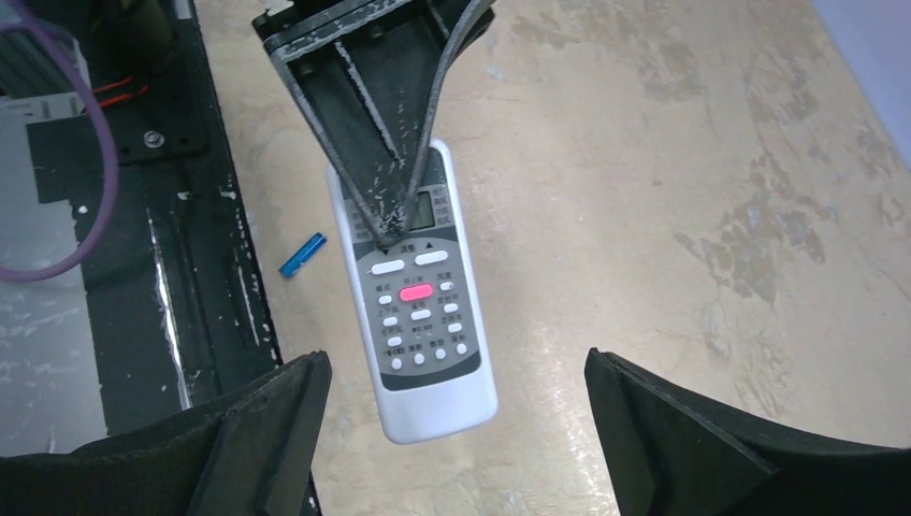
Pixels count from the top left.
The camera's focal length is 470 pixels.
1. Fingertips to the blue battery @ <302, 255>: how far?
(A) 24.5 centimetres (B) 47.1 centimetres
A
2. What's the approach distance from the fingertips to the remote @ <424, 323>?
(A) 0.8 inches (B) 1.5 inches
B
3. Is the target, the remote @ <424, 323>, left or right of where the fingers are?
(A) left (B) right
A
